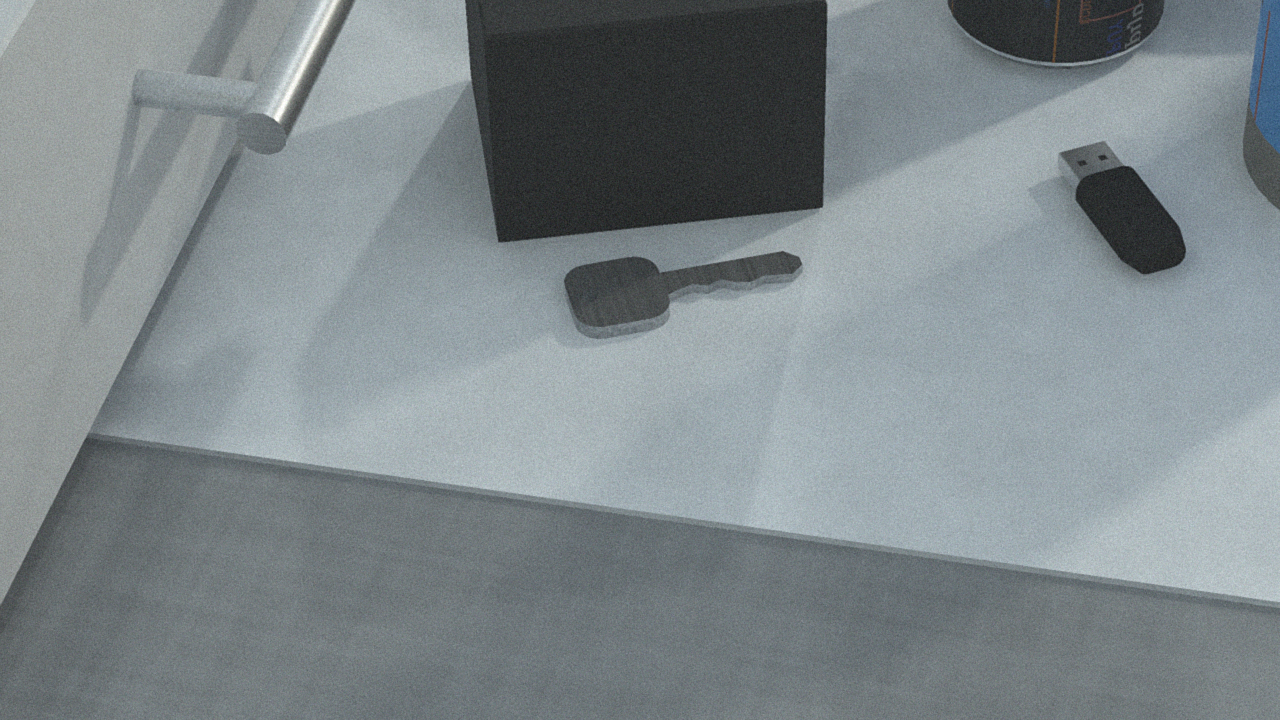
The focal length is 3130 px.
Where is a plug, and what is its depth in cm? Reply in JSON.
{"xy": [1123, 208], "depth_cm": 70.5}
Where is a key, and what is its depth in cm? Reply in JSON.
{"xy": [650, 292], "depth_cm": 69.6}
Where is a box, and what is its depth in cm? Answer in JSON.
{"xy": [647, 111], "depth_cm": 69.4}
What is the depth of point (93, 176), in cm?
63.6
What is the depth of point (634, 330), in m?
0.69
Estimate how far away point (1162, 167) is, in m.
0.73
